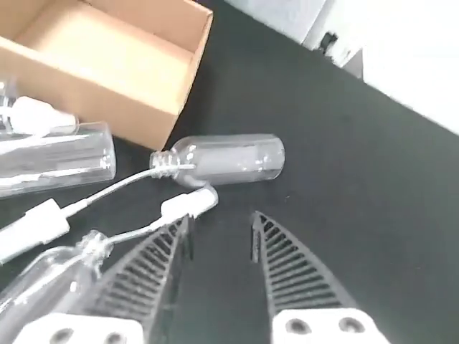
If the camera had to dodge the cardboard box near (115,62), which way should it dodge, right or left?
Right
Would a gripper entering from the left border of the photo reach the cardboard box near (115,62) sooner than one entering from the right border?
Yes
